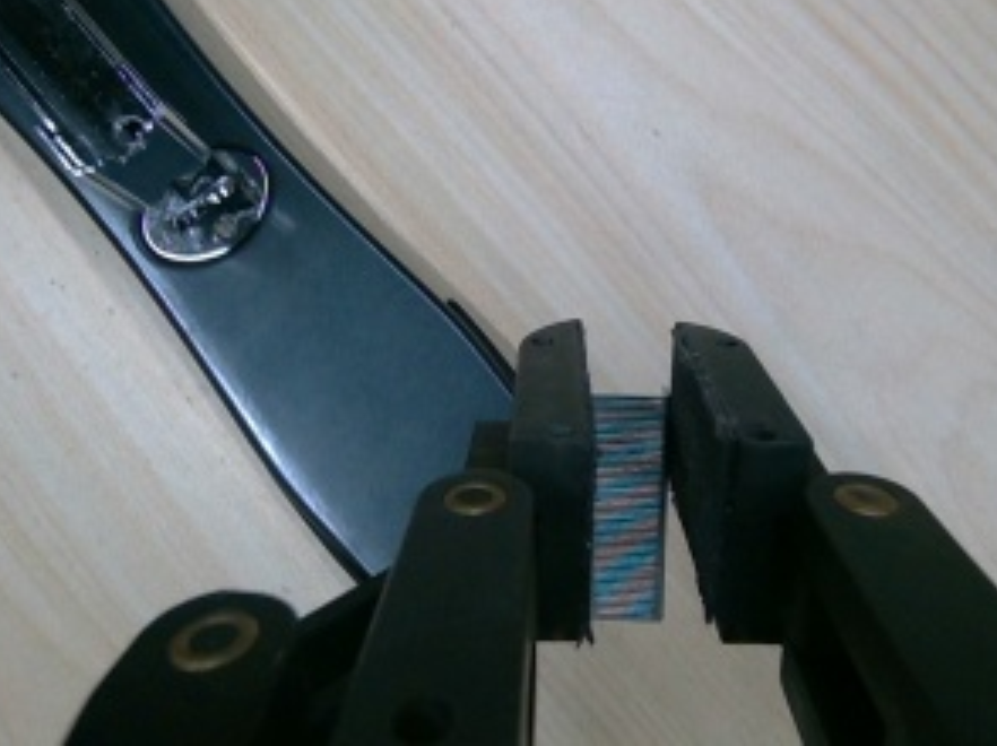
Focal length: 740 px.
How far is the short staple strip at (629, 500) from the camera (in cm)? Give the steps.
True size ≈ 2.9 cm
Opposite edges: (627, 619), (631, 399)
Apparent size = √((631 − 627)² + (619 − 399)²) = 220 px
Distance from the camera = focal length × true size / apparent size = 740 × 2.9 / 220 = 9.8 cm
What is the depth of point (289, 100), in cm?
17.2
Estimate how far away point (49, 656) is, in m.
0.15
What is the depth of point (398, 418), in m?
0.14
